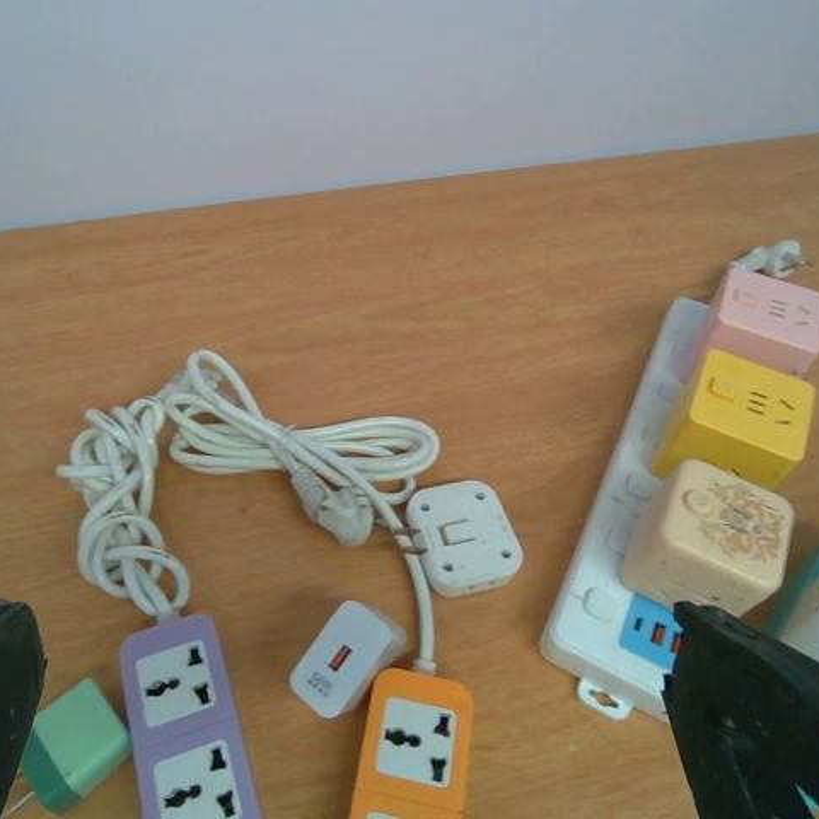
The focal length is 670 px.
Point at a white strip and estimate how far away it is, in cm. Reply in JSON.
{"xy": [608, 563], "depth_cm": 36.5}
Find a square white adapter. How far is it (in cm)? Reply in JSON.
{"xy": [464, 538], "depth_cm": 38.9}
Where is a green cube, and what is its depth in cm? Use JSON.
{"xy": [75, 746], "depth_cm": 30.9}
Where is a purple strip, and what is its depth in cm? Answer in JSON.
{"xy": [190, 726], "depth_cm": 31.2}
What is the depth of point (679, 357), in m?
0.46
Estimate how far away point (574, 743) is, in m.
0.34
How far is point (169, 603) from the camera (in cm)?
36.8
